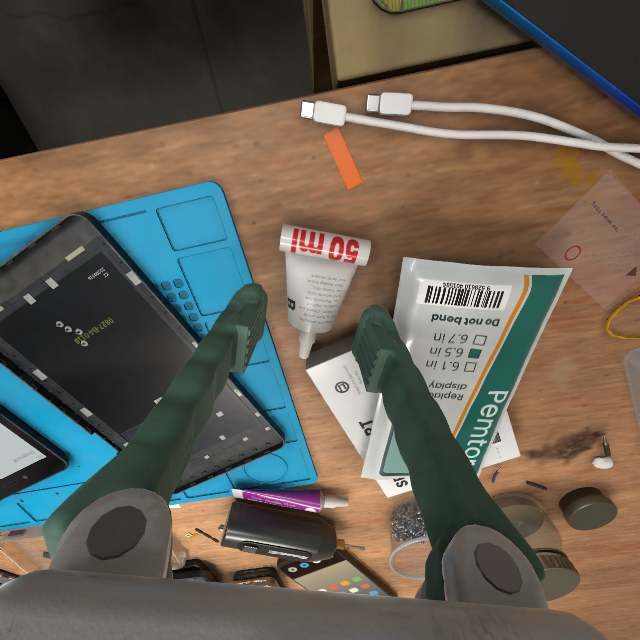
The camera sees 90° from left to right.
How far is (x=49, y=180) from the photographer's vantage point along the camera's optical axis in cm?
17.4

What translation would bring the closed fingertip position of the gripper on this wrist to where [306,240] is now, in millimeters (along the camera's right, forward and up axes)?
(-3, -1, 45)

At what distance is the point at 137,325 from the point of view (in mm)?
211

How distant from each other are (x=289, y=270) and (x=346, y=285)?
1.36 inches

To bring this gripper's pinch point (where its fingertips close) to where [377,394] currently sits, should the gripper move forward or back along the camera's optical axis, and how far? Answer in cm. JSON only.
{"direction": "forward", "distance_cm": 4.6}

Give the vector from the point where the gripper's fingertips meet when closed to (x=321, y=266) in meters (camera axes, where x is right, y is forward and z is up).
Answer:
(0.005, 0.008, 0.032)

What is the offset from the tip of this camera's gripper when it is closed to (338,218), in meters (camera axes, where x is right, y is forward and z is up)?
(0.015, 0.008, 0.060)

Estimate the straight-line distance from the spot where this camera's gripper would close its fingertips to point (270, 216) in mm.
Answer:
66

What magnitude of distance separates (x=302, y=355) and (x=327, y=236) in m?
0.08

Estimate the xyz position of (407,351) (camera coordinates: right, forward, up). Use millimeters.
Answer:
(40, 146, -14)

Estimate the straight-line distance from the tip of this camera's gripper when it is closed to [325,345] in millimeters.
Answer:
51

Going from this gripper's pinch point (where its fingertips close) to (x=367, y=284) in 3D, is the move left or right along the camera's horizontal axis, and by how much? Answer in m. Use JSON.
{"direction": "right", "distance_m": 0.035}

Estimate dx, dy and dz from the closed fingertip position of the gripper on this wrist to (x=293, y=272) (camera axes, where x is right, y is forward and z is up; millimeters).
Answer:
(-11, 9, 29)

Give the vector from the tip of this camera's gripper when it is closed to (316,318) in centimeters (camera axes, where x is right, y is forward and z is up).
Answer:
(0.3, 1.0, 0.2)

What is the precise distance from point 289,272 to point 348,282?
0.116ft

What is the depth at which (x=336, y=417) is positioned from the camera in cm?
23.2

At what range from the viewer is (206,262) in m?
0.19

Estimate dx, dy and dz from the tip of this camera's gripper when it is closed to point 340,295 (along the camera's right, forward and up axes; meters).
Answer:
(0.017, 0.013, 0.016)

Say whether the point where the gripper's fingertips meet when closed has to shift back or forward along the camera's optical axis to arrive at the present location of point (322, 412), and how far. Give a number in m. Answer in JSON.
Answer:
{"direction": "forward", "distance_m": 0.077}

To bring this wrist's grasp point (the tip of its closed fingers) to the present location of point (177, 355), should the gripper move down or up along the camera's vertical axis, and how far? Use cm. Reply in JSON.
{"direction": "down", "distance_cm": 2.3}
